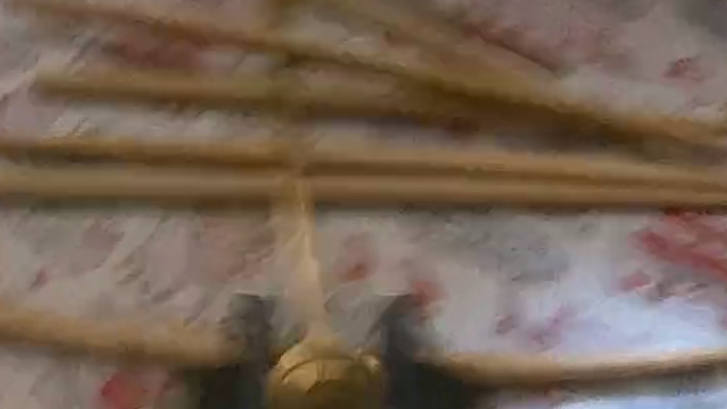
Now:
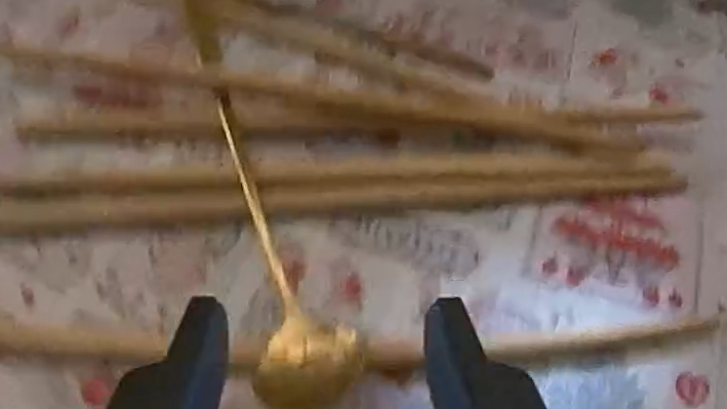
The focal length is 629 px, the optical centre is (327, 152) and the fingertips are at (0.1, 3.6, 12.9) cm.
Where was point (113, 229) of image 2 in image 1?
[146, 204]
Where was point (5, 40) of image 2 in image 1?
out of view
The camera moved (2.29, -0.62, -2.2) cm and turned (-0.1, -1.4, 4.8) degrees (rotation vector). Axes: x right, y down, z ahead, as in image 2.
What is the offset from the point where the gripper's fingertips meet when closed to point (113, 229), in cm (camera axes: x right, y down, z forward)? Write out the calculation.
Same point in image 1: (146, 204)
Lens distortion: too large to triangulate
Estimated depth ~ 18.6 cm
Right of the camera ~ -6.6 cm
Down from the camera ~ 2.4 cm
From the fingertips = (right, down, depth) - fingertips = (-6.6, 2.4, 18.6) - (0.1, 3.6, 12.9) = (-6.7, -1.2, 5.7) cm
Would closing now pinch that exact spot? no
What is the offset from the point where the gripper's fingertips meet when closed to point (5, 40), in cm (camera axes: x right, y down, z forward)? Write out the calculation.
Same point in image 1: out of view, so can't triangulate
Estimated depth ~ 25.1 cm
Right of the camera ~ -14.3 cm
Down from the camera ~ -5.0 cm
From the fingertips = (right, down, depth) - fingertips = (-14.3, -5.0, 25.1) - (0.1, 3.6, 12.9) = (-14.4, -8.6, 12.2) cm
Would closing now pinch that exact spot? no
